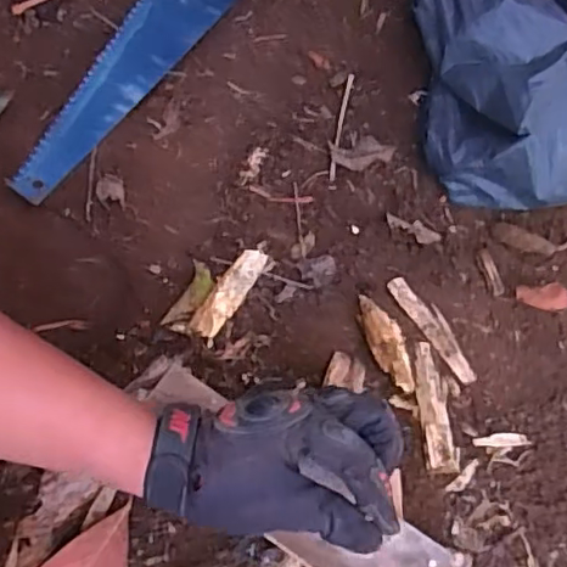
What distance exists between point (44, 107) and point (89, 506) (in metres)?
0.329

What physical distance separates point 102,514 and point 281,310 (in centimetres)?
20.3

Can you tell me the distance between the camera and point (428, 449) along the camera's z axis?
1.774 ft

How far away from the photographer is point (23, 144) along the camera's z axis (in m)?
0.596

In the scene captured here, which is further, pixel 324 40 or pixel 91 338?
pixel 324 40

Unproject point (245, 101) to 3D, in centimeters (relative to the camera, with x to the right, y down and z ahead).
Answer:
(-3.5, -16.7, 66.4)

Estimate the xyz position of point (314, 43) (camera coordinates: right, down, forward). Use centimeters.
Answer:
(3.0, -23.2, 69.7)

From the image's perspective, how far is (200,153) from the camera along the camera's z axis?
0.633 m

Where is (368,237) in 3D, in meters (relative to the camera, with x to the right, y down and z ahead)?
(0.074, -0.040, 0.626)

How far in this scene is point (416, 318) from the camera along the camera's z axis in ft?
1.941

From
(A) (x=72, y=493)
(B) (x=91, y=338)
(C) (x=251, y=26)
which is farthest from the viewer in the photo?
(C) (x=251, y=26)

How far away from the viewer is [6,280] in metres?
0.568

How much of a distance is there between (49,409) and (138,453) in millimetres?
61

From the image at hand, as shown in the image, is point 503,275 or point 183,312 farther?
point 503,275

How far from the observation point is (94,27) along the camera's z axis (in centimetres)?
65.3

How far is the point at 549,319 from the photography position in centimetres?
61.0

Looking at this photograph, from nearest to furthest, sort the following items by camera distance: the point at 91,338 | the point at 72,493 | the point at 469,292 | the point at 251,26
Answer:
1. the point at 72,493
2. the point at 91,338
3. the point at 469,292
4. the point at 251,26

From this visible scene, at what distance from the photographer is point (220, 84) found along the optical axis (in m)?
0.665

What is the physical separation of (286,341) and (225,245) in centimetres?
9.6

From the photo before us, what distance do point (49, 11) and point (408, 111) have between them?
13.27 inches

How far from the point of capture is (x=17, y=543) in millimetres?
495

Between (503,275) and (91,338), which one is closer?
(91,338)

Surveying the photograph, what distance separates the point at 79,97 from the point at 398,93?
292 millimetres
